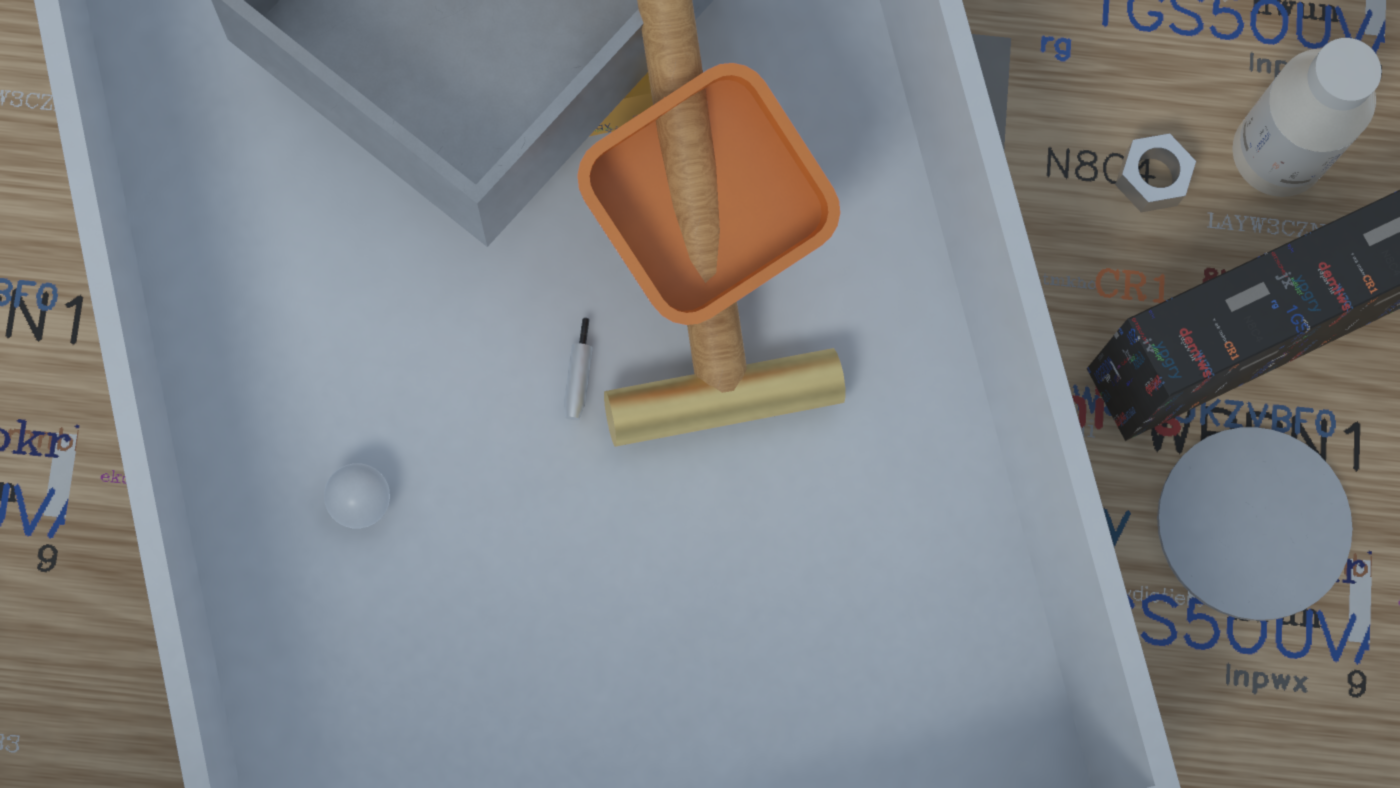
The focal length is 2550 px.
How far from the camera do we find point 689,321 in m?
1.14

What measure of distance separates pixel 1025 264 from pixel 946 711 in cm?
21.7

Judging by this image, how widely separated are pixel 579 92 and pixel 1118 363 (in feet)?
0.91

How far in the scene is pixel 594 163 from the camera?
1.16 meters

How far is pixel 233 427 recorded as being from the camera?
1.20 m

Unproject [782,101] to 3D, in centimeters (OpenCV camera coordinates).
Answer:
(4.0, -14.3, 124.9)

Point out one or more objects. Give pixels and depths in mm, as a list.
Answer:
- coaster (1254, 524): 1211 mm
- nut (1167, 156): 1246 mm

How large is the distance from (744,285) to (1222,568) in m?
0.27

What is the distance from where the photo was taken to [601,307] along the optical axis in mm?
1220

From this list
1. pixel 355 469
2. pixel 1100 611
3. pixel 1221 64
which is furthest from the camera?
pixel 1221 64

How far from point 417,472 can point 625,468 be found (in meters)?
0.10

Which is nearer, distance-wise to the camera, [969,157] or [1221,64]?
[969,157]

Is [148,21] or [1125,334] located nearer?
[1125,334]

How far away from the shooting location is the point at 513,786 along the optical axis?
3.820 ft

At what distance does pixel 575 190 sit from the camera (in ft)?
4.04

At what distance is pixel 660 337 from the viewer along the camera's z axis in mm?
1218

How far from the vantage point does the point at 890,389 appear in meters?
1.22

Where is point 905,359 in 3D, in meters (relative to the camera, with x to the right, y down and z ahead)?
(0.098, -0.017, 1.222)
